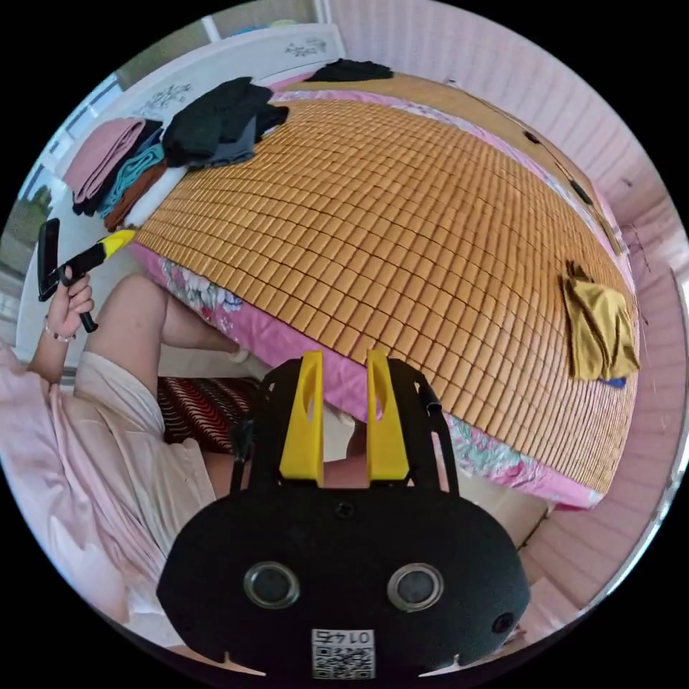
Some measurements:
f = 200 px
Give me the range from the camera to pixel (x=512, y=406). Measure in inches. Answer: Roughly 9.6 inches from the viewpoint.
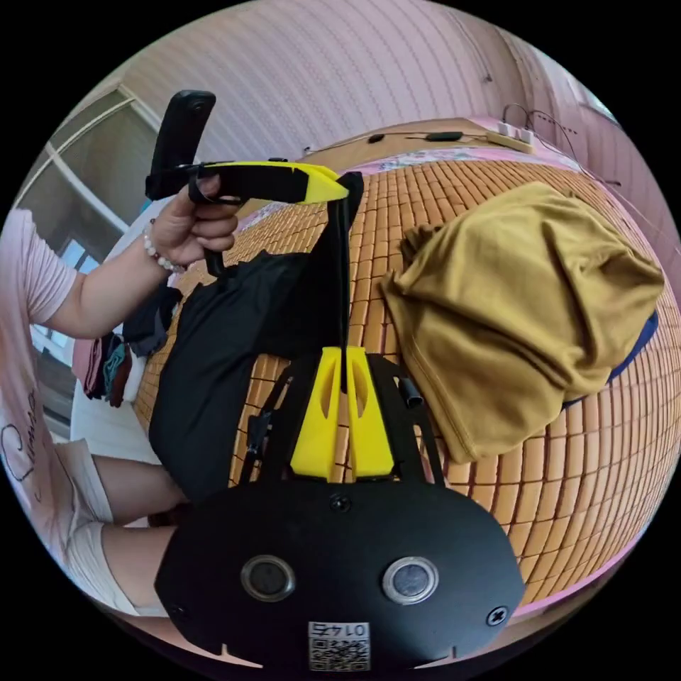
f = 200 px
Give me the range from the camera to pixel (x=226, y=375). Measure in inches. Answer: Roughly 12.0 inches from the viewpoint.
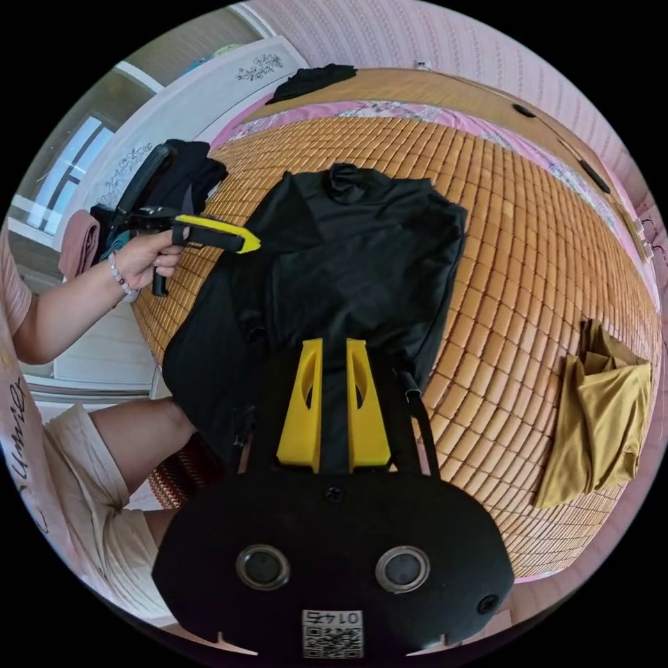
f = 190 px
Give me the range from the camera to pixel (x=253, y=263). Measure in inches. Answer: Roughly 11.6 inches from the viewpoint.
